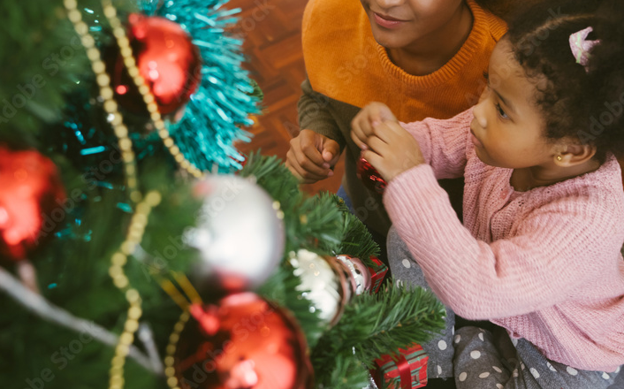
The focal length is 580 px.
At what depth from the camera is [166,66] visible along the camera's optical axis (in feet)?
1.23

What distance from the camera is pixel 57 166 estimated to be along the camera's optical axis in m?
0.35

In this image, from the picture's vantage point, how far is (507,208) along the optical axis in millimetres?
845

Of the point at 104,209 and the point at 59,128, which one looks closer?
the point at 104,209

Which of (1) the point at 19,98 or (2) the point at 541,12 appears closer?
(1) the point at 19,98

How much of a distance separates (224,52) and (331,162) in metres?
0.64

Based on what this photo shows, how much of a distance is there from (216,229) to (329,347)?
0.71 feet

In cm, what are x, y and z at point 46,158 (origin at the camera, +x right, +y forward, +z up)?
(-14, 29, 2)

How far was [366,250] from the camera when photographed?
0.75 metres

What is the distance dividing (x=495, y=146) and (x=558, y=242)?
0.49ft

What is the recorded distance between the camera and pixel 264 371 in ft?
1.12

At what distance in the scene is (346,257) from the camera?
668mm

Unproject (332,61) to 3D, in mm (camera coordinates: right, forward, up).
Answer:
(39, 1143, 259)

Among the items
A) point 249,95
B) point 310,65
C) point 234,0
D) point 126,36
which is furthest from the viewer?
point 234,0

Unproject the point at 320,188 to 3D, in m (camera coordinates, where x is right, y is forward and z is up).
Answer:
(0.02, 1.71, 0.02)

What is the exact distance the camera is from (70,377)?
0.31m

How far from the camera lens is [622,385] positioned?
89cm

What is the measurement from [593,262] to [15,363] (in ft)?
2.18

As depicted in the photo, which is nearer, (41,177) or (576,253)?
(41,177)

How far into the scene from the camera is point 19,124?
0.29m

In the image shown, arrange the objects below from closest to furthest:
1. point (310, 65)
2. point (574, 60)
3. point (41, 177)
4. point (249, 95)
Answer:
point (41, 177) < point (249, 95) < point (574, 60) < point (310, 65)

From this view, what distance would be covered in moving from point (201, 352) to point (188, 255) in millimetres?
66

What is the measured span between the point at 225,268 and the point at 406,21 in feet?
2.33
